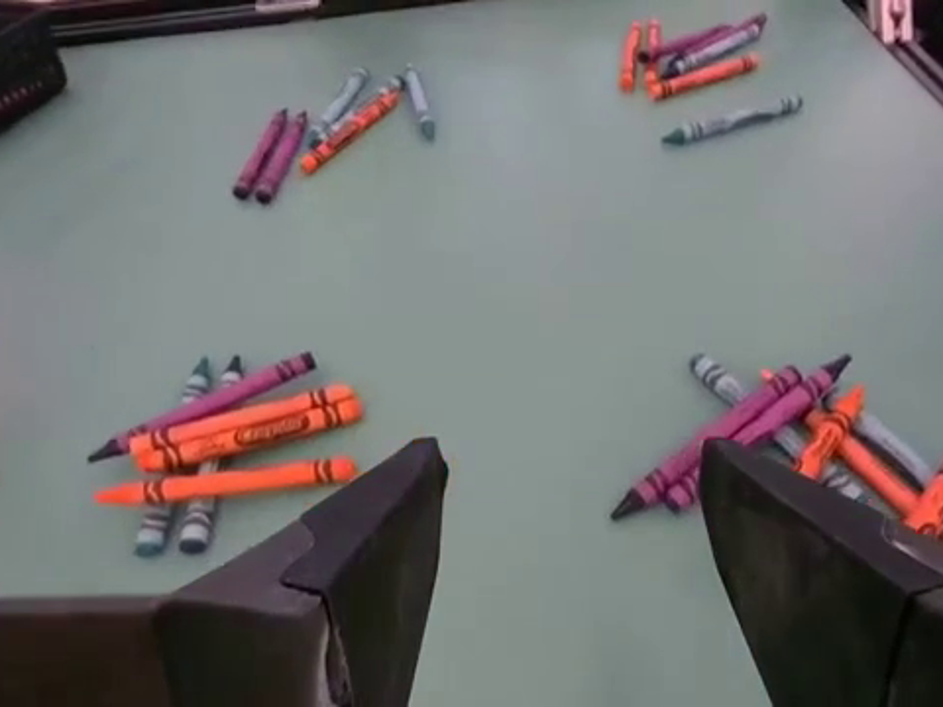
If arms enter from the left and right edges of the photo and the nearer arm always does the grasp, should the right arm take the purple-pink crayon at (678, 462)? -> yes
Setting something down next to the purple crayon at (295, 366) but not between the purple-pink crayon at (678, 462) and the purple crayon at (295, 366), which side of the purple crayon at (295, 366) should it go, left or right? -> left
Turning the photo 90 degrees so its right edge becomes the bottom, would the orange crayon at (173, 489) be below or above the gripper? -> above
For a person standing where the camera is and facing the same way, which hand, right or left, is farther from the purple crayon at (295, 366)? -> right
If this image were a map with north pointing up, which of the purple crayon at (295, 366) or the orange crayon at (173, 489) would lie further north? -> the purple crayon
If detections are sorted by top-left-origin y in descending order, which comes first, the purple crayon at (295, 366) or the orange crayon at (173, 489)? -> the orange crayon
